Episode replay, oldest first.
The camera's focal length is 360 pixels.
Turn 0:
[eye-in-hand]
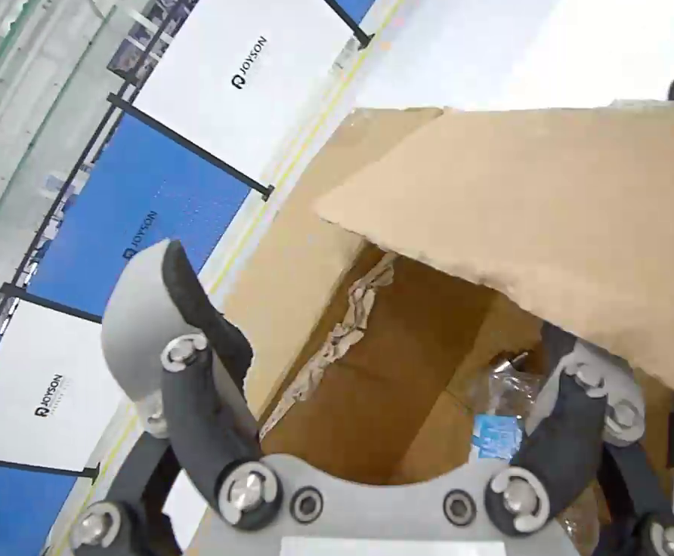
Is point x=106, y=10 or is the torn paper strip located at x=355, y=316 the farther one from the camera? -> point x=106, y=10
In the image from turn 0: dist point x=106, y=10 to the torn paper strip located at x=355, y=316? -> 465 centimeters
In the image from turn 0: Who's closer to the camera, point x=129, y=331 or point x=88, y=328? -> point x=129, y=331
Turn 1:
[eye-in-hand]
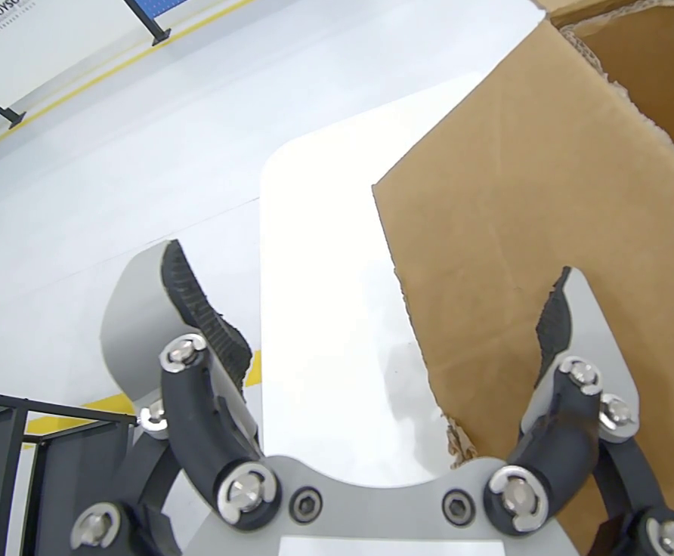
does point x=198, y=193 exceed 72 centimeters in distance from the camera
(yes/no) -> yes
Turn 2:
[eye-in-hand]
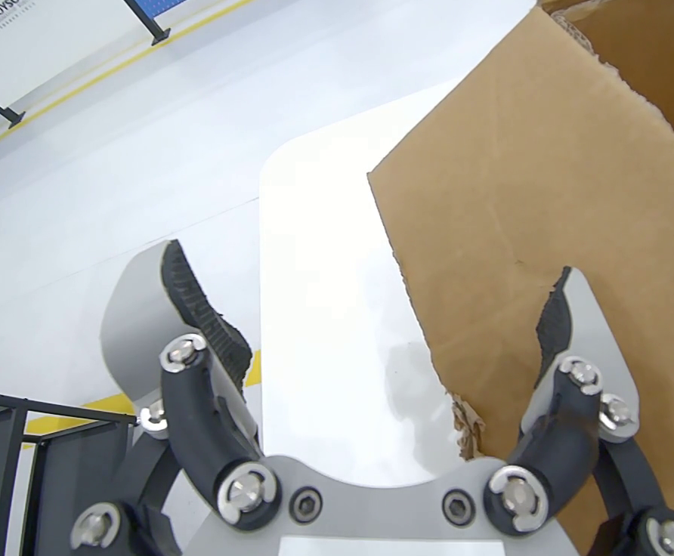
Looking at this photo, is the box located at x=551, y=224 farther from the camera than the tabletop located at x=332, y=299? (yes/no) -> no
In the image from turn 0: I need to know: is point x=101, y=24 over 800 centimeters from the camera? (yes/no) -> no
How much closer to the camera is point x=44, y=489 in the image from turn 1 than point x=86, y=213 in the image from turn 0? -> 142 centimeters
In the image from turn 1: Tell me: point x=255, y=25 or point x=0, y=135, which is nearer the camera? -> point x=255, y=25
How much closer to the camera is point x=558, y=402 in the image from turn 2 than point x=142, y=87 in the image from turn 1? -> 209 centimeters
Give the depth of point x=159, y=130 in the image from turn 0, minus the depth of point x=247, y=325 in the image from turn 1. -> 127 centimeters
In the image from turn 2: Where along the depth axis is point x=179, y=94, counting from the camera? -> 199 centimeters
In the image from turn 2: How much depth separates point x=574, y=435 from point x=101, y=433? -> 105 centimeters
